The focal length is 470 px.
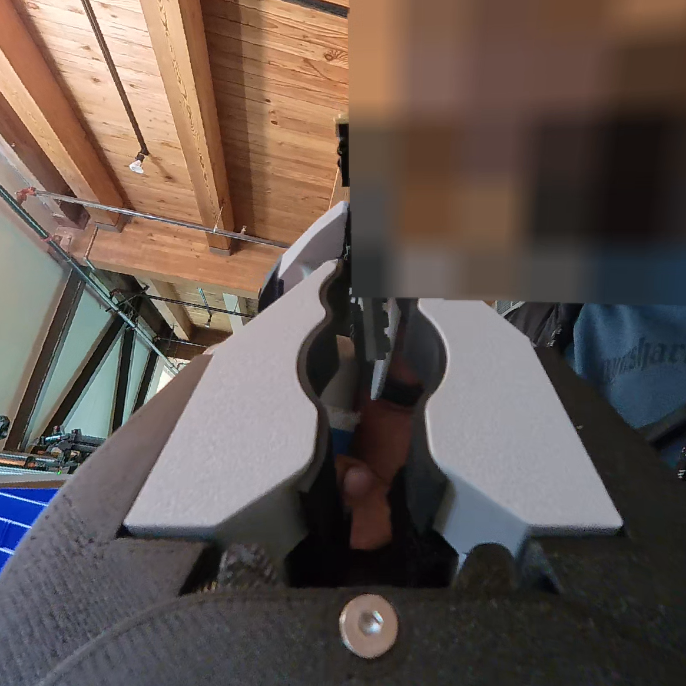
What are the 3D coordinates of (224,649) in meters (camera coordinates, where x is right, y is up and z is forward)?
(-0.012, -0.031, 0.052)

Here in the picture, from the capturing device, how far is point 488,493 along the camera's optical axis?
68 millimetres

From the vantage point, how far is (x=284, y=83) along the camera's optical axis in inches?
125.28

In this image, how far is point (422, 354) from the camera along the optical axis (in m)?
0.10

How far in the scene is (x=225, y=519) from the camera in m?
0.07

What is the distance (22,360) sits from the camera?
5.19m

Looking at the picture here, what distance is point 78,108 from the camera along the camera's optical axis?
3.89m

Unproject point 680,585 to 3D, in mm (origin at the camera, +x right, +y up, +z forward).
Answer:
(41, -29, 58)

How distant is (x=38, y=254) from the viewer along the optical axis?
5.03 meters

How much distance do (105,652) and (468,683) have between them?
0.120ft

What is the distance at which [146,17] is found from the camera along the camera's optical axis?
8.331ft

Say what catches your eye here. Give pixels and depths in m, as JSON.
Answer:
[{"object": "thin grey lego assembly", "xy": [374, 331], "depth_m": 0.148}]
